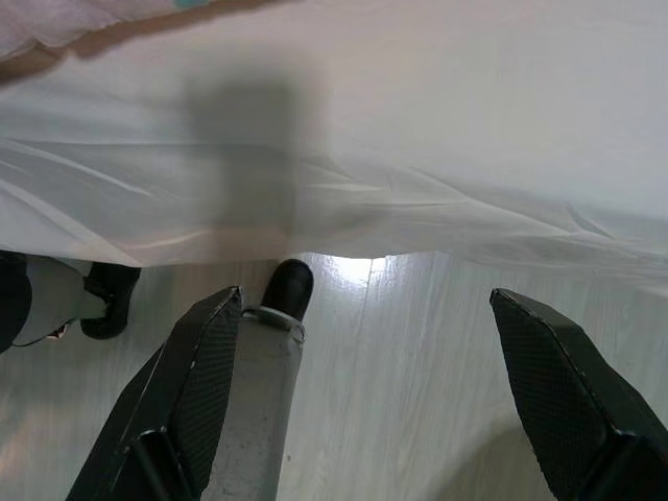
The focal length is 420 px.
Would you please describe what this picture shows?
Seen from above, a gripper's two jaws reach in over a floor beside a large white sheet-like covering, with parts of a person's legs and dark footwear visible at the left.

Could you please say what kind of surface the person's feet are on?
A pale, wood-look floor

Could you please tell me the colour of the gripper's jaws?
Black

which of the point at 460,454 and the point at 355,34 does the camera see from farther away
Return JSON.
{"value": "point at 460,454"}

